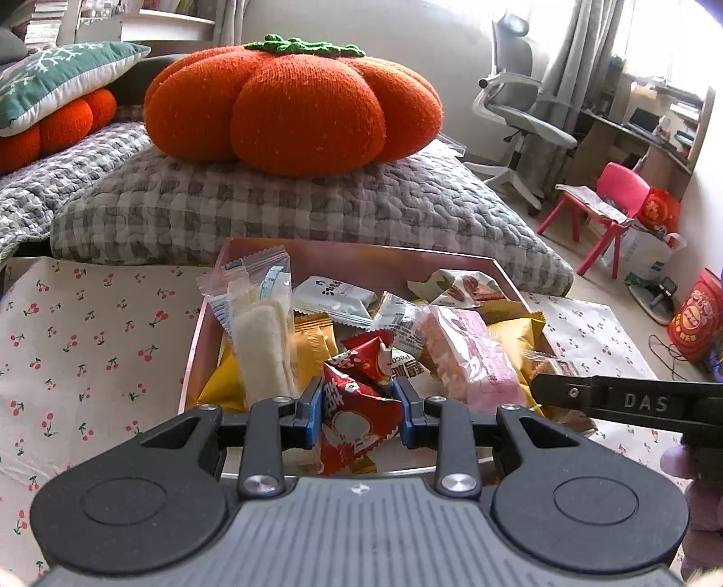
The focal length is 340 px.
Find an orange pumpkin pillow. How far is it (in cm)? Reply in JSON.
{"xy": [297, 109], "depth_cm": 24.0}
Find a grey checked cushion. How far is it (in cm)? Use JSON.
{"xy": [159, 208], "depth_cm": 26.6}
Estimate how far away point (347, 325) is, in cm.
22.1
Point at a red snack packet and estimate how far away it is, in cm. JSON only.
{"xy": [370, 359], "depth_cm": 14.8}
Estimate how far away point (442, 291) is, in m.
0.28
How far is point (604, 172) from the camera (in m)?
1.21
